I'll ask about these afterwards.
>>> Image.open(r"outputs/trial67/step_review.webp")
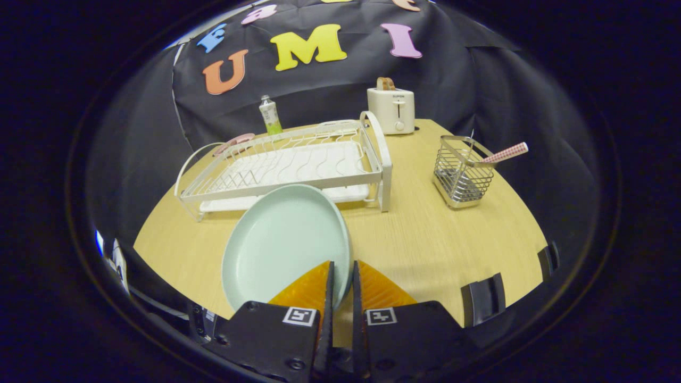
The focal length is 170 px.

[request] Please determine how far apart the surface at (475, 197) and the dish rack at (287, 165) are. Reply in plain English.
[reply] It comes to 39.0 cm.
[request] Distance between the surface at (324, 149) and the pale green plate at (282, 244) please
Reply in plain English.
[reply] My estimate is 31.1 cm.
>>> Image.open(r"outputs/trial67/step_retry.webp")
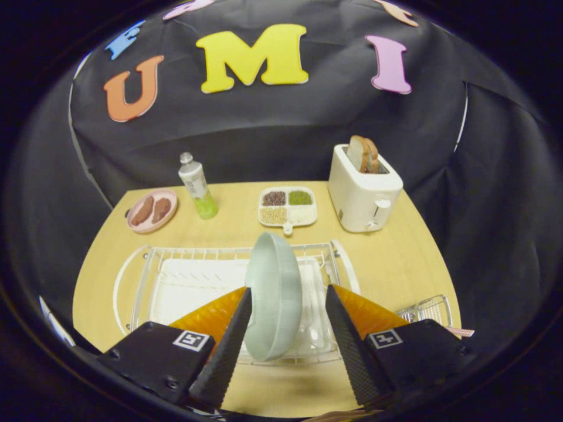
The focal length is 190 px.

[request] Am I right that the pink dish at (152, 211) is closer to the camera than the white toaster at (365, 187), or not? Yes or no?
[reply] No.
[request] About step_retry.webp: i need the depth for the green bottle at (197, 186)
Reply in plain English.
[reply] Looks like 42.1 cm.
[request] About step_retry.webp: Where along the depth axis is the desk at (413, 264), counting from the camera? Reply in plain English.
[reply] It's 36.1 cm away.
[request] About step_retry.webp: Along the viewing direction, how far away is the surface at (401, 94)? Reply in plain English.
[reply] The depth is 43.6 cm.
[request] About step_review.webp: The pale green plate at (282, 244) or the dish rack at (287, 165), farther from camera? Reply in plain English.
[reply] The dish rack is farther.
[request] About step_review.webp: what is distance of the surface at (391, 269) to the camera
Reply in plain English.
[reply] Roughly 17.7 cm from the viewpoint.
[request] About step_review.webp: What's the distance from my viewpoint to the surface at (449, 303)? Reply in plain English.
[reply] Close to 12.4 cm.
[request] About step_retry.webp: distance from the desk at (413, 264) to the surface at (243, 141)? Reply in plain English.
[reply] I'd say 65.6 cm.
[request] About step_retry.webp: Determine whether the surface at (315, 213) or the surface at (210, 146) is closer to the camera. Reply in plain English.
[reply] That would be the surface at (315, 213).
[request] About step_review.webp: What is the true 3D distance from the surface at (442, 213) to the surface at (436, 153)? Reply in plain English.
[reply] Somewhere around 23.9 cm.
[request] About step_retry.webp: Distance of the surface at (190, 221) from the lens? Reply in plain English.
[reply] 50.0 cm from the camera.
